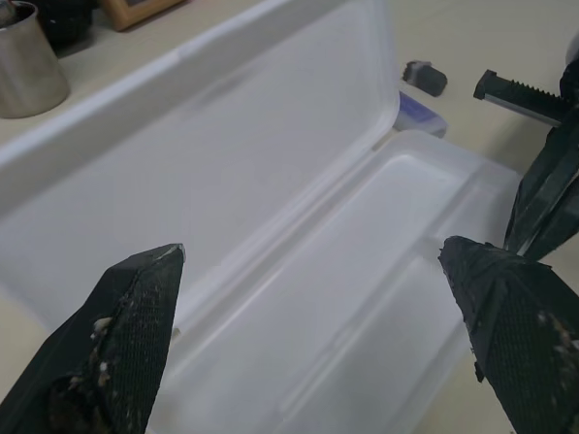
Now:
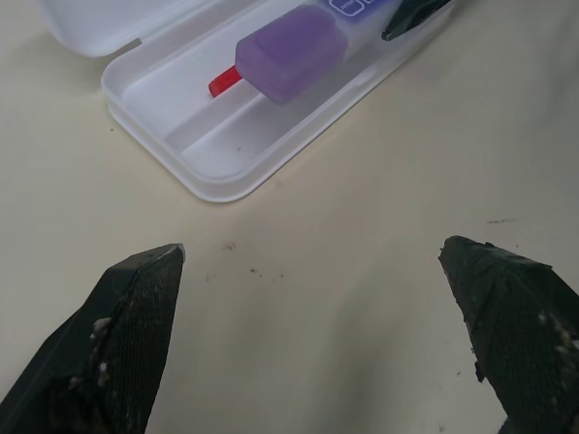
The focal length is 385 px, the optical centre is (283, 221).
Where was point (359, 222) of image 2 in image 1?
out of view
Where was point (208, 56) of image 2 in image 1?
[298, 369]
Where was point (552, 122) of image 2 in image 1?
out of view
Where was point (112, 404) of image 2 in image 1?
on the gripper
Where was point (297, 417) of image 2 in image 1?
out of view
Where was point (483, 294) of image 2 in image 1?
on the gripper
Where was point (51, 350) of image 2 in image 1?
on the gripper
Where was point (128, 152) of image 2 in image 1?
out of view
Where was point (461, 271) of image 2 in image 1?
on the gripper
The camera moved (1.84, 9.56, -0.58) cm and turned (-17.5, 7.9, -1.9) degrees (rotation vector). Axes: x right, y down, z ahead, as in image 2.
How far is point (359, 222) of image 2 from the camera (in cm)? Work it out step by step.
Match in image 1: out of view, so can't triangulate
Estimated depth ≈ 16.2 cm
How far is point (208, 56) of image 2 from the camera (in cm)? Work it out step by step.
Match in image 1: (298, 369)
Lens distortion: small
With the camera's turn undone = (298, 369) rotated by (17.5, -7.9, 1.9) degrees = (242, 244)
Disparity in y = 244 - 56 = 188 px
Pixels from centre = 244 - 221 = 23 px
Depth = (focal length · move down - pixels from centre · move ahead) / disparity = (385 · 9.56 - 23 · (-0.58)) / 188 = (3680.6 - (-13.34)) / 188 = 3693.94 / 188 = 19.6 cm
